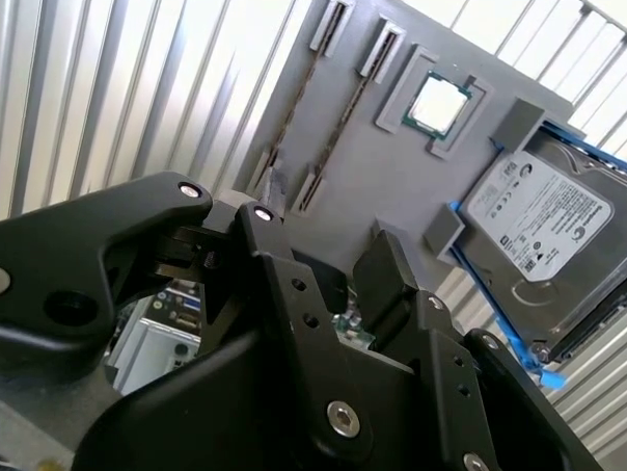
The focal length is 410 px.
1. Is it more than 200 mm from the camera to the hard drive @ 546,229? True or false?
true
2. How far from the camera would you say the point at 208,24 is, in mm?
~268 mm
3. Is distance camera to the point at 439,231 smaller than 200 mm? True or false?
false
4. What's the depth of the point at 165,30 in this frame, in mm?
~269 mm
